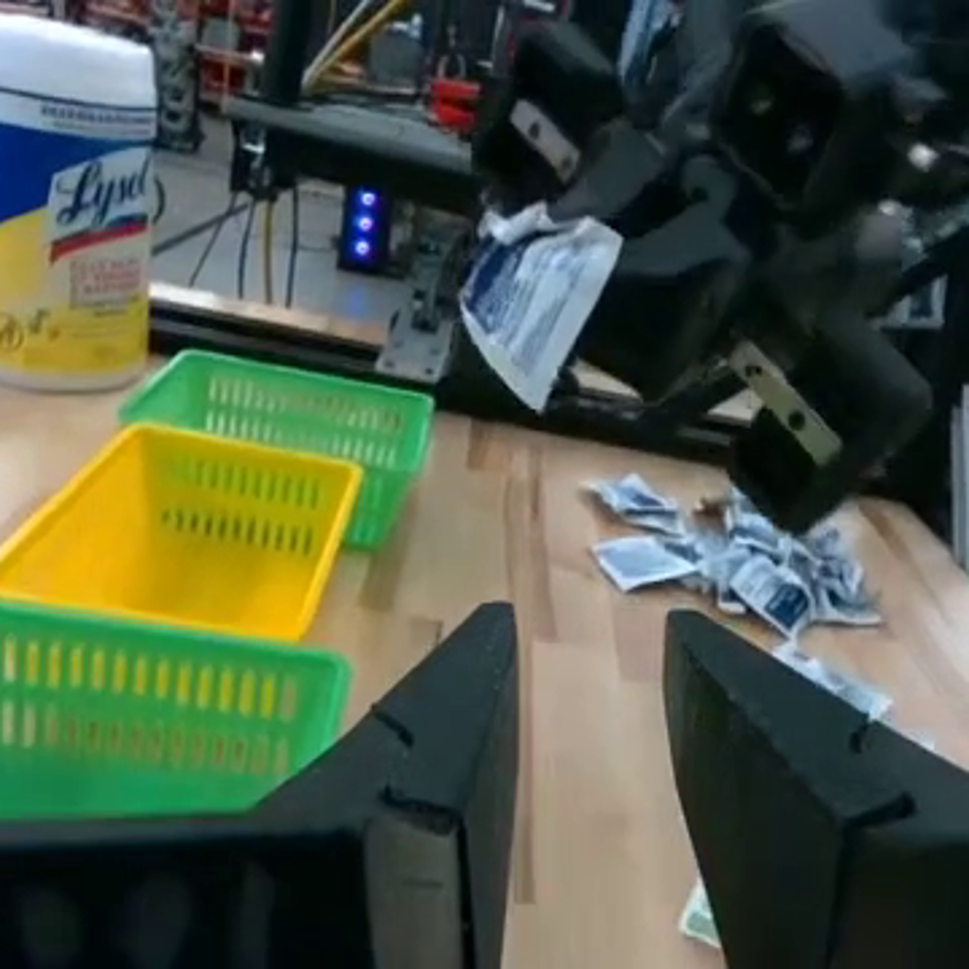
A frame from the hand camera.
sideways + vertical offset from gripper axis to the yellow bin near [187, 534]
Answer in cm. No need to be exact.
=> left: 18 / down: 11
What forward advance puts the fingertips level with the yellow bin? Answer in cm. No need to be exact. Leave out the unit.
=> 30
